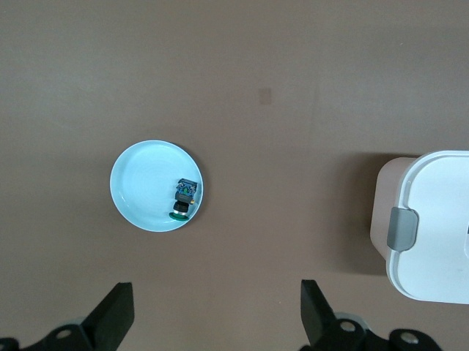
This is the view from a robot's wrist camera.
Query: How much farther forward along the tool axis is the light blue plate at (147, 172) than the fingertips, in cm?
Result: roughly 40.8 centimeters
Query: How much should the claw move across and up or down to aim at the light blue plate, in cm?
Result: left by 16.9 centimeters; up by 3.9 centimeters
